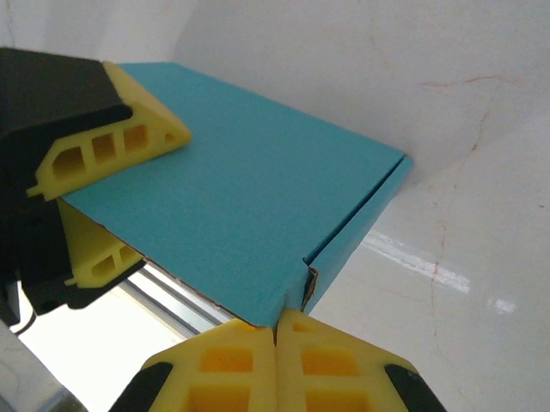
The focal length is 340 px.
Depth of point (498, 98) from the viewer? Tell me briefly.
Estimated at 16.7 cm.
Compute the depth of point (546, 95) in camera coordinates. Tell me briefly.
Estimated at 15.8 cm.
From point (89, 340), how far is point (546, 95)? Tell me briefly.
Estimated: 55.5 cm.
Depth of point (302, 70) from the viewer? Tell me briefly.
It's about 21.3 cm away.
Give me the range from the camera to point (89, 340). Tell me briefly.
Around 47.2 cm.
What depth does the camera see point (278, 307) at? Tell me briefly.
The camera is 8.5 cm from point (278, 307).
